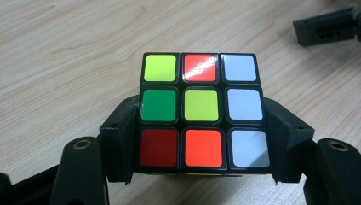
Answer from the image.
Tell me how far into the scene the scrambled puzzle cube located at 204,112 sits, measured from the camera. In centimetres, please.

8.7

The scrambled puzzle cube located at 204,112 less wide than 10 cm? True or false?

true

